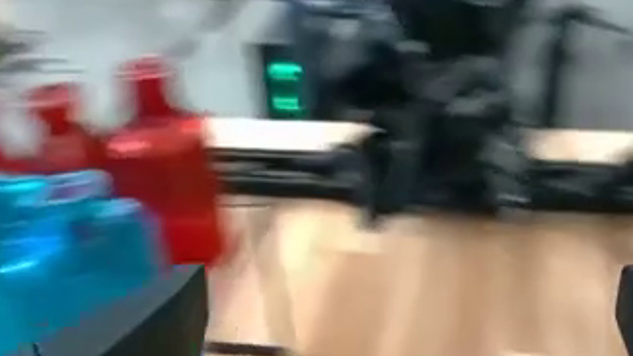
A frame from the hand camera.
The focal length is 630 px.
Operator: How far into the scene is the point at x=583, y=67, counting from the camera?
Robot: 311.8 cm
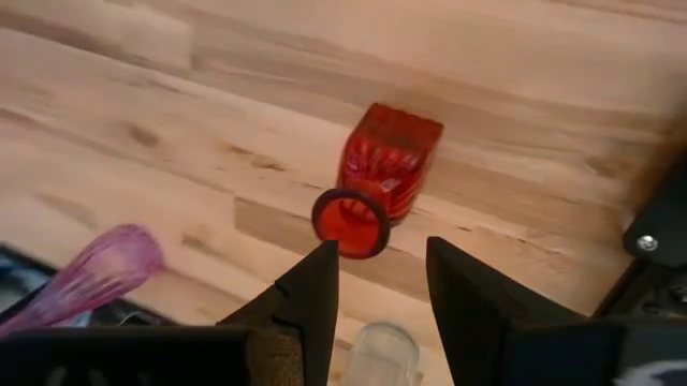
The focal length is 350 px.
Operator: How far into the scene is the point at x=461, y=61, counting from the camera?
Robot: 21.2 cm
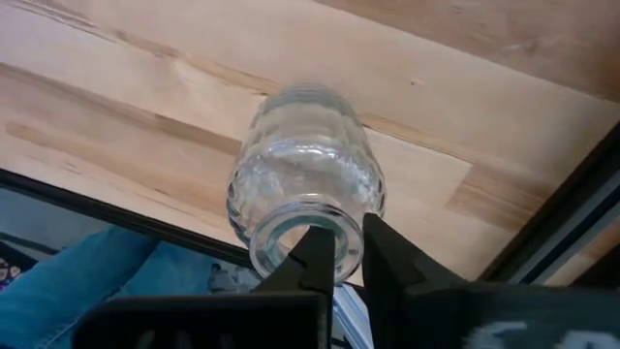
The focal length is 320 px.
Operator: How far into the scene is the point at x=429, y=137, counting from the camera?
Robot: 17.6 cm
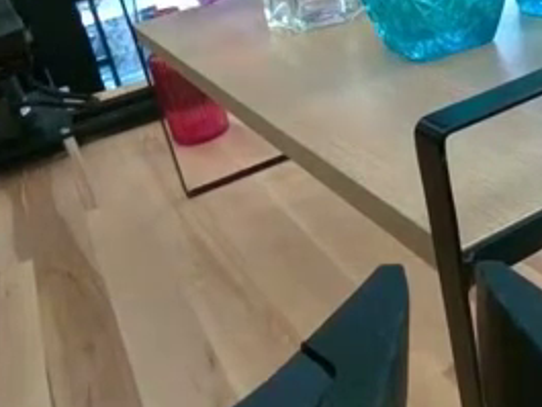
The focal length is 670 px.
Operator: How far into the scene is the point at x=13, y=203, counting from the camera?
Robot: 65.1 cm
